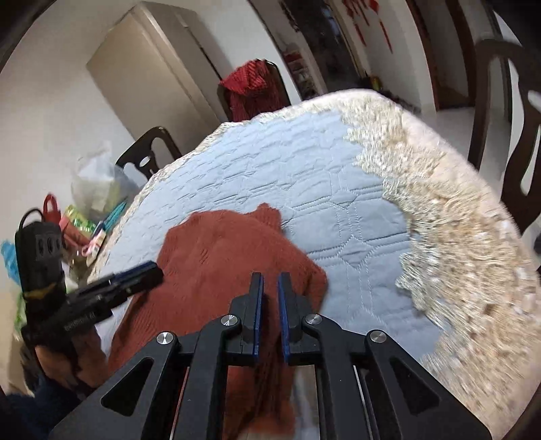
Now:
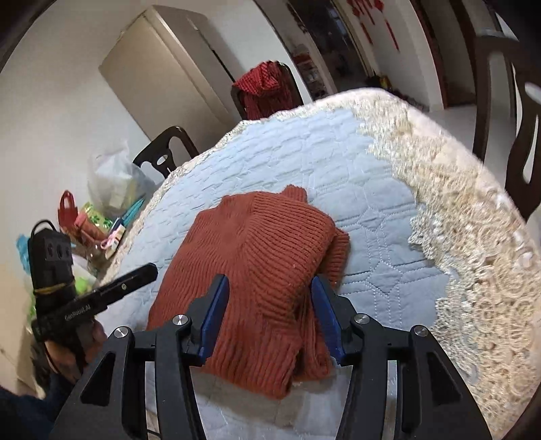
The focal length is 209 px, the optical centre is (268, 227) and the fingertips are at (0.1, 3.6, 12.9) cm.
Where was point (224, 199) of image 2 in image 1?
[192, 217]
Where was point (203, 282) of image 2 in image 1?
[166, 315]
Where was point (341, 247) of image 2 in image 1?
[317, 287]
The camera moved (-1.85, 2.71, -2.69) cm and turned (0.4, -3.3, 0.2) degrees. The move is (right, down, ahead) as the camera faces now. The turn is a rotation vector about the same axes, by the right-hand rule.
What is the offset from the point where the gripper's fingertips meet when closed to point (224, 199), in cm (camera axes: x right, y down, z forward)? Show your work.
In image 1: (192, 217)
Lens distortion: small
Without the rotation = (192, 217) rotated by (-0.4, 3.3, -0.2) degrees = (205, 219)
Parallax in y = 219 - 199 = 20 px
Pixels from centre = 219 - 227 = -8 px
Depth = (focal length * move down - pixels from centre * move ahead) / parallax = (209 * 2.71 - (-8) * (-2.69)) / 20 = (566.39 - 21.52) / 20 = 544.87 / 20 = 27.2 cm
Right of the camera ~ -5.9 cm
Down from the camera ~ -3.7 cm
Offset = (right, down, depth) - fingertips = (-5.9, -3.7, 27.2) - (0.1, 3.6, 12.9) = (-6.0, -7.3, 14.3) cm
Would the fingertips close on that exact spot? no
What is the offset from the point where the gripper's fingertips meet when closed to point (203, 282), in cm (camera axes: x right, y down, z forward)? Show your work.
In image 1: (166, 315)
Lens distortion: too large to triangulate
Depth by eye ~ 17.0 cm
Right of the camera ~ -5.7 cm
Down from the camera ~ 4.7 cm
Offset = (right, down, depth) - fingertips = (-5.7, 4.7, 17.0) - (0.1, 3.6, 12.9) = (-5.8, 1.1, 4.1) cm
Would the fingertips close on that exact spot? no
